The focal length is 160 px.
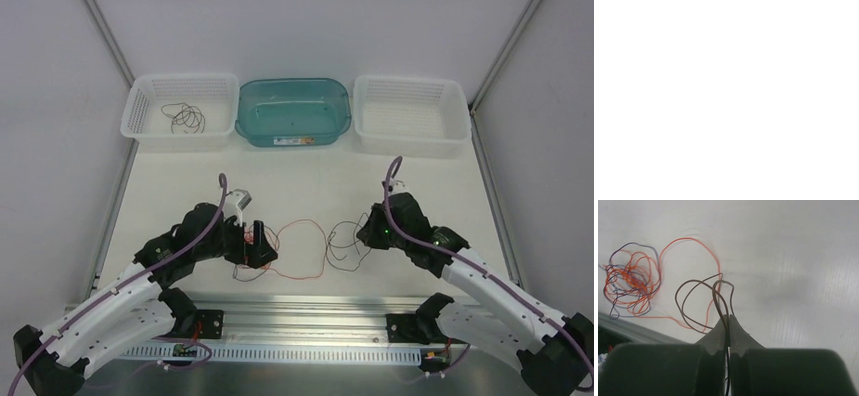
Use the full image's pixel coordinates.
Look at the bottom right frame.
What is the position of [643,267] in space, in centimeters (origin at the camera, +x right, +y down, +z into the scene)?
(-19.3, -6.5, 35.7)

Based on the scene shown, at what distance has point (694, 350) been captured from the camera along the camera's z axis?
3.5cm

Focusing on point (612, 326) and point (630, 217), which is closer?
point (630, 217)

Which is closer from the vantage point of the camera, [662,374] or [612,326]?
[662,374]

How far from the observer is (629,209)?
35.2 centimetres

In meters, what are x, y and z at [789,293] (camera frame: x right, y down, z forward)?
(0.088, -0.005, 0.238)

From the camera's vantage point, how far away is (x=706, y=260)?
28.9 centimetres

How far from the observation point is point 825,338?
22.8 cm

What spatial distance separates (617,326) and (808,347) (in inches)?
18.25

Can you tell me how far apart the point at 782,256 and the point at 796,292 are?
0.058 m

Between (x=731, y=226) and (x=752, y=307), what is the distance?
137 mm

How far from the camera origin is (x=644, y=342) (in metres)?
0.389

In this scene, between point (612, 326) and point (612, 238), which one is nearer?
point (612, 238)

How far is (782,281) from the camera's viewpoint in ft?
0.787

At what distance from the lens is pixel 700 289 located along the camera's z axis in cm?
30.2

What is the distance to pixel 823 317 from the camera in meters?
0.225

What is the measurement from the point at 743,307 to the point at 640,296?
25.1cm
